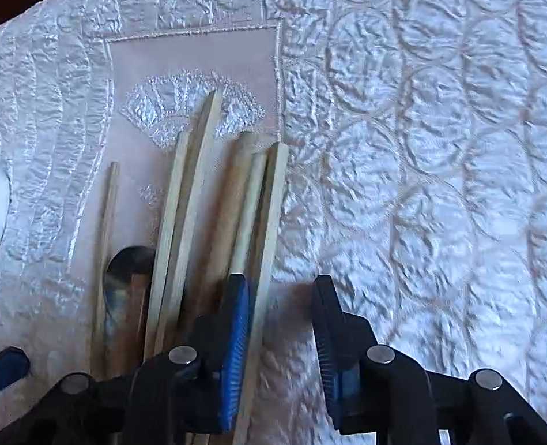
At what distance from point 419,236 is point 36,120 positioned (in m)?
0.233

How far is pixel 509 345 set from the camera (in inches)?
3.94

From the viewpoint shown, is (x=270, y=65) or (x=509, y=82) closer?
(x=509, y=82)

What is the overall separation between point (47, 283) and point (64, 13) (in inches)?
6.28

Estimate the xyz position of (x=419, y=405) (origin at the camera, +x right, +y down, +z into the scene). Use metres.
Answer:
(0.030, 0.039, 0.063)

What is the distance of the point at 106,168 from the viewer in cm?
16.6

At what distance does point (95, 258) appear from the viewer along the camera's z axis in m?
0.153

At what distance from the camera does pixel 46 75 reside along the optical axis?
180mm

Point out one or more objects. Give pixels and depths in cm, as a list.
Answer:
- chopsticks (228,211): 13.8 cm

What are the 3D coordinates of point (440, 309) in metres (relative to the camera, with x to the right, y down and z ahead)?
(0.058, 0.031, 0.112)

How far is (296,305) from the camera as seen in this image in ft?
0.412

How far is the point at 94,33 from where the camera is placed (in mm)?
161

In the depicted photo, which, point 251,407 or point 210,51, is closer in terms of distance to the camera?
point 251,407

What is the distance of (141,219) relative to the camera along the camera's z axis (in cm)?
15.2

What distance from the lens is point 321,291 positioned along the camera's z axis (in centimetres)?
11.2

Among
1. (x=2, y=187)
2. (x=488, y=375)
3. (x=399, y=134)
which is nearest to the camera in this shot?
(x=488, y=375)

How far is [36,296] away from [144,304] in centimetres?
7.9

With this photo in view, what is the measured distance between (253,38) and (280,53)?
0.048ft
